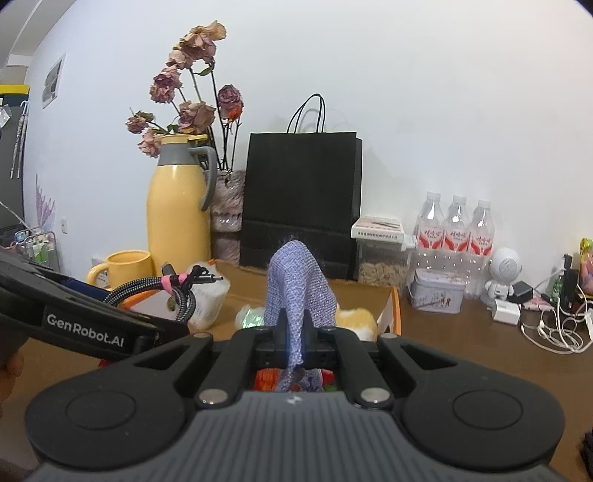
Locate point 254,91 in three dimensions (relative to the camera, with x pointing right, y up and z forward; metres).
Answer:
(-0.112, 0.426, 0.663)

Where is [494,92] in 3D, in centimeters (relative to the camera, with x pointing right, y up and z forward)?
(47.3, 37.0, 45.3)

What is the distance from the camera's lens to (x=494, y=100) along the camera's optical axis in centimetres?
45.8

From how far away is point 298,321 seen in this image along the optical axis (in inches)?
4.13

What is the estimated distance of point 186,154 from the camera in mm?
500

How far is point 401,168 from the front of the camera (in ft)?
1.919

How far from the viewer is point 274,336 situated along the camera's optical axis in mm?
96

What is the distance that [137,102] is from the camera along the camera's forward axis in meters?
0.821

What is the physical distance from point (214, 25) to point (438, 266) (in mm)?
666

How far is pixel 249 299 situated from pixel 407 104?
551mm

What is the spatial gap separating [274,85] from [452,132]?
0.464 meters

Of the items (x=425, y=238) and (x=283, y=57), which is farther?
(x=283, y=57)

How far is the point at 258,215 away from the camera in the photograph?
61.6 centimetres

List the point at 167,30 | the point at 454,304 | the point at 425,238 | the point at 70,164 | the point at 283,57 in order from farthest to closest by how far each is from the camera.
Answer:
the point at 70,164 → the point at 167,30 → the point at 283,57 → the point at 425,238 → the point at 454,304

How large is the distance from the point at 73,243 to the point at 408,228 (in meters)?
1.627

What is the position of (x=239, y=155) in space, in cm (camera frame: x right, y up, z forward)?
(-15.1, 24.9, 71.2)

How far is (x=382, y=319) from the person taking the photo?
1.362 feet

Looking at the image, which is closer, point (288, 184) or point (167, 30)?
point (288, 184)

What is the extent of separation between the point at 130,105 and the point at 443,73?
1.066m

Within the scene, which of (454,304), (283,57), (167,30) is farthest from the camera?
(167,30)

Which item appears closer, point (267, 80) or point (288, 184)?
point (288, 184)

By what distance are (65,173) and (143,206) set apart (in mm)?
827

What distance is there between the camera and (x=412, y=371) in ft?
0.204
